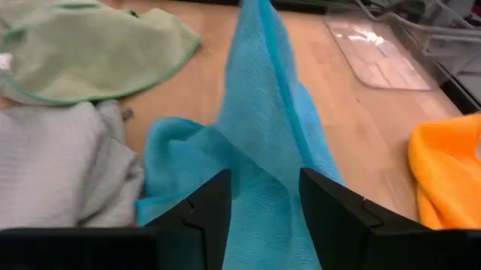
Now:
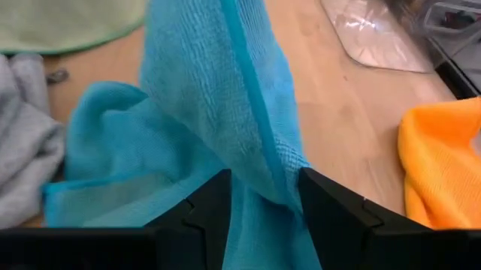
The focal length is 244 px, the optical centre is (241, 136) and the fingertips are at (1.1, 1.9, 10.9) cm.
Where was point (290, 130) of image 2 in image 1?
[321, 148]
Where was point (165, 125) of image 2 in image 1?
[216, 150]
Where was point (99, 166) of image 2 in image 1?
[171, 185]
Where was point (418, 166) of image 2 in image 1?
[428, 176]
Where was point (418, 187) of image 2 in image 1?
[429, 195]
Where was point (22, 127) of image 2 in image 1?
[115, 157]
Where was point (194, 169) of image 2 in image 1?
[243, 187]
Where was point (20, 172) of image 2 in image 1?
[118, 191]
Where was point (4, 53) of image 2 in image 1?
[90, 100]
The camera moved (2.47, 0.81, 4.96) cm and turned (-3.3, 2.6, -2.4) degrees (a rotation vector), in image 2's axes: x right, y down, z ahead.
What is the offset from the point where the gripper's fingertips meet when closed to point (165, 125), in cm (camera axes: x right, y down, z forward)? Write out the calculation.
Match in image 1: (216, 150)
Lens distortion: small
Corrected for the turn = (216, 150) rotated by (3.3, -2.6, 2.4) degrees = (205, 135)
Parallax in x = 205 - 165 = 40 px
Pixels from centre = 205 - 241 = -36 px
Depth = (focal length * move right - pixels from centre * move ahead) / parallax = (244 * 2.47 - (-36) * 4.96) / 40 = (602.68 - (-178.56)) / 40 = 781.24 / 40 = 19.5 cm
Right of the camera = (x - centre x) * depth / focal length = (165 - 241) * 19.5 / 244 = -6.1 cm
Down from the camera = (y - centre y) * depth / focal length = (125 - 136) * 19.5 / 244 = -0.9 cm
Offset = (right, down, depth) - fingertips = (-6.1, -0.9, 19.5) - (1.1, 1.9, 10.9) = (-7.2, -2.8, 8.6) cm
Between the fingers? no
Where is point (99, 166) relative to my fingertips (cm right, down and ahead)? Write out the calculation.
Match in image 1: (171, 185)
Lens distortion: small
Corrected for the turn = (171, 185) rotated by (3.3, -2.6, 2.4) degrees = (158, 168)
Parallax in x = 158 - 99 = 59 px
Pixels from centre = 158 - 241 = -83 px
Depth = (focal length * move right - pixels from centre * move ahead) / parallax = (244 * 2.47 - (-83) * 4.96) / 59 = (602.68 - (-411.68)) / 59 = 1014.36 / 59 = 17.2 cm
Right of the camera = (x - centre x) * depth / focal length = (99 - 241) * 17.2 / 244 = -10.0 cm
Down from the camera = (y - centre y) * depth / focal length = (166 - 136) * 17.2 / 244 = 2.1 cm
Offset = (right, down, depth) - fingertips = (-10.0, 2.1, 17.2) - (1.1, 1.9, 10.9) = (-11.1, 0.2, 6.3) cm
Between the fingers? no
